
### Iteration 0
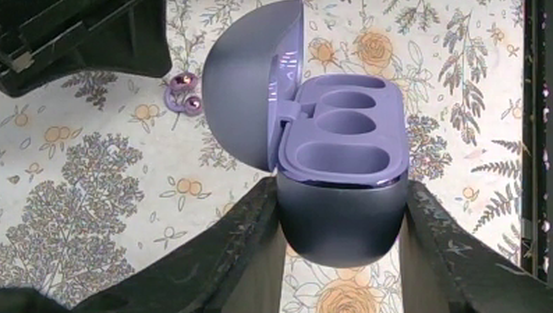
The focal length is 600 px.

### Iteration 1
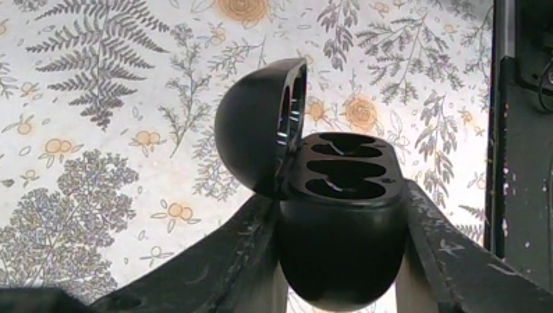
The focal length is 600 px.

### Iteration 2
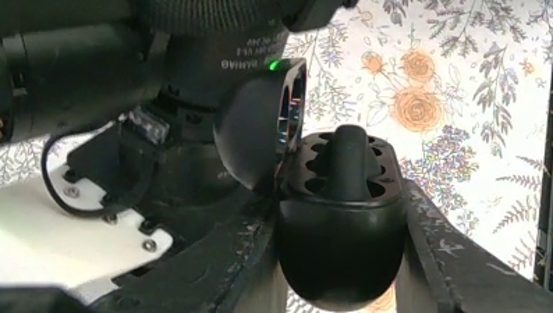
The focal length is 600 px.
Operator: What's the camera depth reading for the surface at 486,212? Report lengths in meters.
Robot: I'd estimate 0.44 meters.
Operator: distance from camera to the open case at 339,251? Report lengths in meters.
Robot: 0.10 meters from the camera.
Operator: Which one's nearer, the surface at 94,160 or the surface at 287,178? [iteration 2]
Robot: The surface at 287,178 is closer to the camera.
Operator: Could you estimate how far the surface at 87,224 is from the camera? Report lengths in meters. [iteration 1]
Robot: I'd estimate 0.42 meters.
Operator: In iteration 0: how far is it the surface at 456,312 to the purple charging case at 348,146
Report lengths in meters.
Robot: Around 0.05 meters.
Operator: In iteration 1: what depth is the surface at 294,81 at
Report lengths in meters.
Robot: I'd estimate 0.13 meters.
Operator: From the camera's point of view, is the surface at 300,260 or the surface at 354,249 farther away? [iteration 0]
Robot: The surface at 300,260 is further away.
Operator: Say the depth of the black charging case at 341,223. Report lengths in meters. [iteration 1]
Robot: Estimated at 0.10 meters.
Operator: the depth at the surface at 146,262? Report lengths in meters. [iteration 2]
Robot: The depth is 0.24 meters.
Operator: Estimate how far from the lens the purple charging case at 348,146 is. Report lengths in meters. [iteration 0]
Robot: The camera is 0.12 meters from the purple charging case at 348,146.
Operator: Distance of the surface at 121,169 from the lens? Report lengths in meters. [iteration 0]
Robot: It's about 0.42 meters away.
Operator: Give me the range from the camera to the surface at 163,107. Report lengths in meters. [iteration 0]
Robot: About 0.43 meters from the camera.
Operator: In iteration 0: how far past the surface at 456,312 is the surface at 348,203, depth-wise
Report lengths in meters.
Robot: Roughly 0.04 meters farther from the camera.
